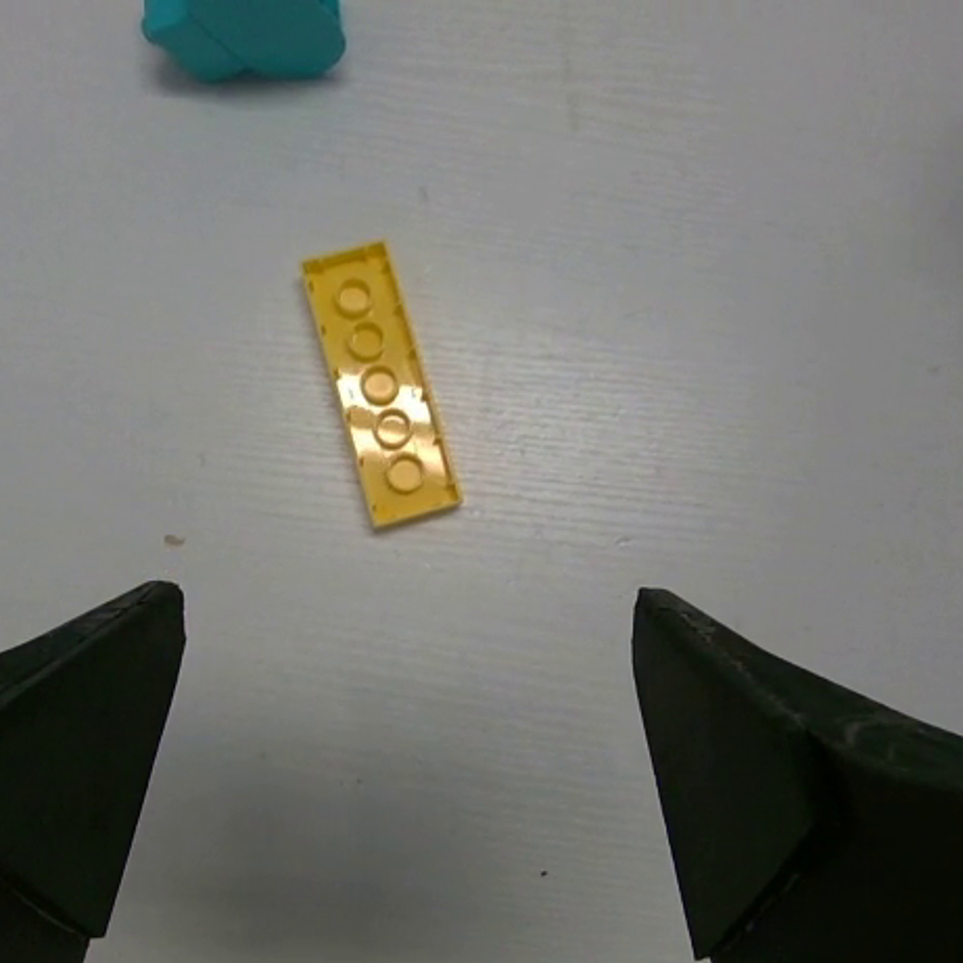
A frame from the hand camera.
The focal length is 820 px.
- In the photo, compared with the yellow lego plate at (387,402), is the teal lego at (220,40) down or up? Answer in JSON.
- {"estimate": "up"}
- which direction does the yellow lego plate at (387,402) need to be dragged to reach the teal lego at (220,40), right or left? Answer in JSON.
- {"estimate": "left"}
- Say the robot moves its gripper 3in forward in the direction it's pointing. Would the fingertips end up short of where they'd be level with the yellow lego plate at (387,402)? Answer in JSON.
- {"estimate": true}
